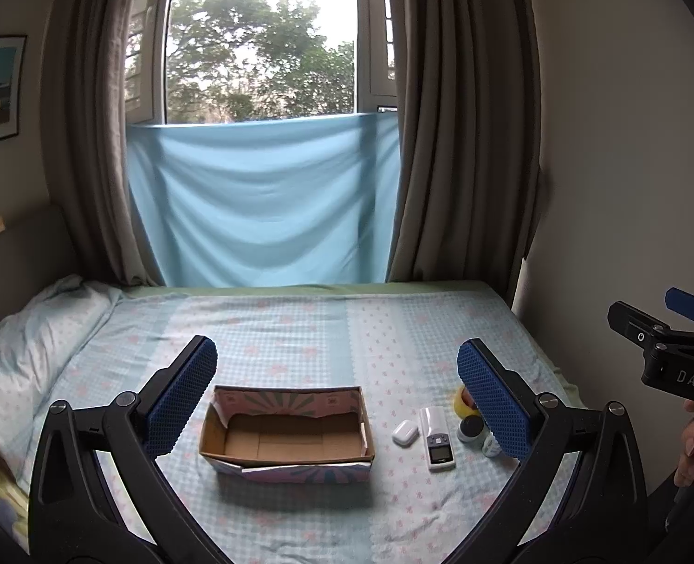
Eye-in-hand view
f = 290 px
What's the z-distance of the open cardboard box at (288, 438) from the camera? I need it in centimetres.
54.4 cm
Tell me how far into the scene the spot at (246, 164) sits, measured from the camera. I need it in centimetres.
101.9 cm
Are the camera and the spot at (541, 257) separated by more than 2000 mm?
no
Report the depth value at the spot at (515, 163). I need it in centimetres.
84.6 cm
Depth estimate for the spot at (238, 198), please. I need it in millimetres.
1084 mm
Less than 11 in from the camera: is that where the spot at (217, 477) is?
no
